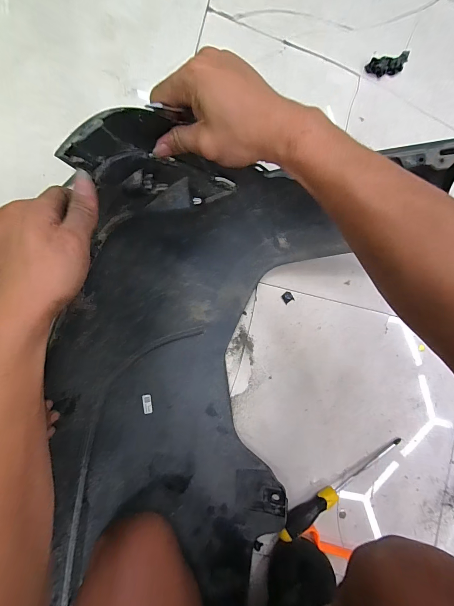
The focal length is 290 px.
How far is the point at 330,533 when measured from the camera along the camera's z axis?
0.479 m

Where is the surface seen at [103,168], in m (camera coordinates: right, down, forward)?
(-0.118, -0.128, 0.273)

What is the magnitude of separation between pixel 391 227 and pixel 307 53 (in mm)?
498

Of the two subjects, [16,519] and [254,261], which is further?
[254,261]

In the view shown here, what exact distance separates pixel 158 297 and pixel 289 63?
0.474m

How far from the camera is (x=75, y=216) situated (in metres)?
0.238

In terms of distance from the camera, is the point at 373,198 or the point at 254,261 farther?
the point at 254,261

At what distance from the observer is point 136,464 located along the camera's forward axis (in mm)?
456

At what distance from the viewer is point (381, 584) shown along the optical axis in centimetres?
20.1

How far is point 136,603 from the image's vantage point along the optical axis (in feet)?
1.123

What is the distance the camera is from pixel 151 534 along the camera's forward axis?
0.389 metres

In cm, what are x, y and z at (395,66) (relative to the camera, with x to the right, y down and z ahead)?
(30.1, -42.3, 51.1)

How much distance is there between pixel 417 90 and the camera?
521 millimetres

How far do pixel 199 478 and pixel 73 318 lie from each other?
320mm

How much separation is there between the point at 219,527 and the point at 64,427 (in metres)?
0.286

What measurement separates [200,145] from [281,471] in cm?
48.9

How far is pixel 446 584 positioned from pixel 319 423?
0.301 metres

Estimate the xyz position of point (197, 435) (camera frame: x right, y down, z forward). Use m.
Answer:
(-0.049, 0.215, 0.465)

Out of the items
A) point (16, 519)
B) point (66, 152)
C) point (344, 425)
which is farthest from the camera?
point (344, 425)

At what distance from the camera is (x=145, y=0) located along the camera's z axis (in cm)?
49.2

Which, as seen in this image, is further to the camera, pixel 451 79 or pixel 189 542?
pixel 451 79

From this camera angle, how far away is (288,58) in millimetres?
507

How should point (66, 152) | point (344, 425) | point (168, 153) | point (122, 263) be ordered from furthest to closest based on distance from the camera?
point (344, 425) > point (122, 263) > point (168, 153) > point (66, 152)
